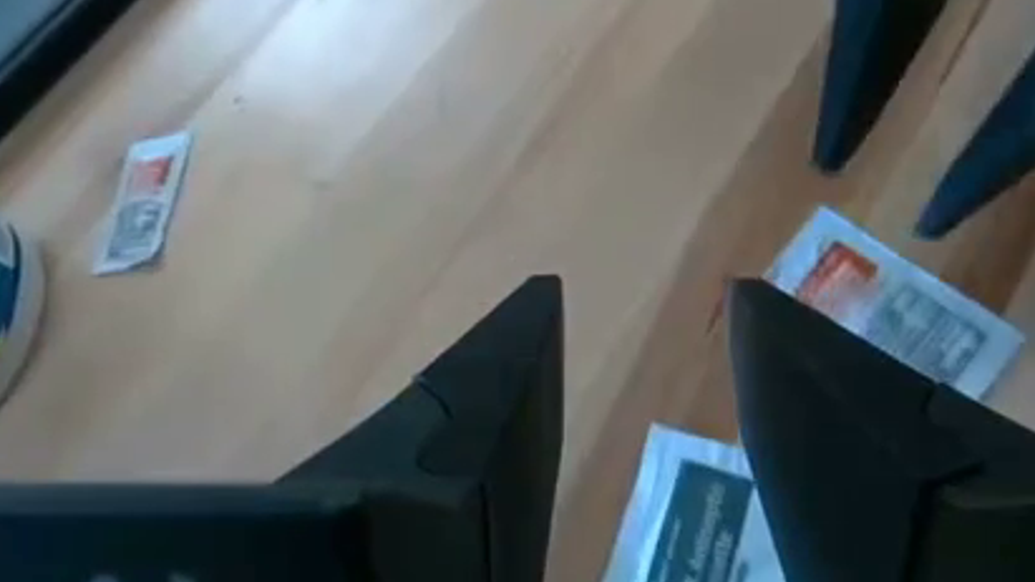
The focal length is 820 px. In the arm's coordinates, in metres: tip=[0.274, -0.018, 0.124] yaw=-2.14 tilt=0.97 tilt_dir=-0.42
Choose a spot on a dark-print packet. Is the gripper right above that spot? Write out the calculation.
Dark-print packet: at (691, 525)
Where the gripper would land: (730, 527)
Offset right in the picture ≈ -0.011 m
Offset up in the picture ≈ 0.001 m
Picture right, in the arm's axes = (cos(yaw), sin(yaw)) = (cos(-2.14), sin(-2.14)) = (-0.539, -0.842)
Picture up, in the arm's axes = (-sin(yaw), cos(yaw)) = (0.842, -0.539)
Move = offset right × picture right + offset up × picture up = -0.011 × (-0.539, -0.842) + 0.001 × (0.842, -0.539) = (0.007, 0.009) m
New position = tip + move = (0.274, -0.018) + (0.007, 0.009) = (0.281, -0.009) m
Length of the move = √(0.007² + 0.009²) = 0.011 m
Lined up (within 0.02 m)? 0.011 < 0.02, so yes
